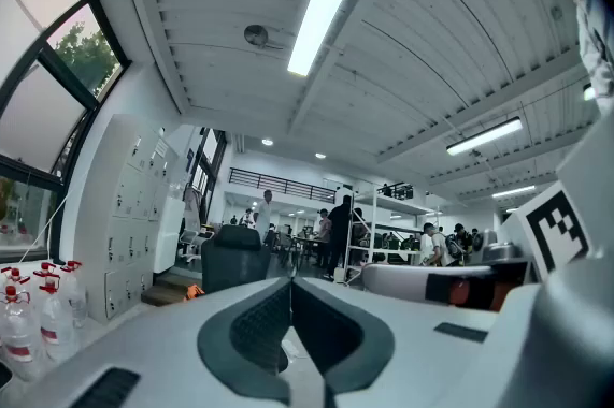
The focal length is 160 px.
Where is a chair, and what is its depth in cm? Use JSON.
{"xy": [233, 259], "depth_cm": 111.0}
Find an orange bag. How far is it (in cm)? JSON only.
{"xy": [195, 291], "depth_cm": 65.2}
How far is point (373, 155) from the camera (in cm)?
307.9
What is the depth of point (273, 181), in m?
5.497
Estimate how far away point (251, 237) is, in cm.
119.5
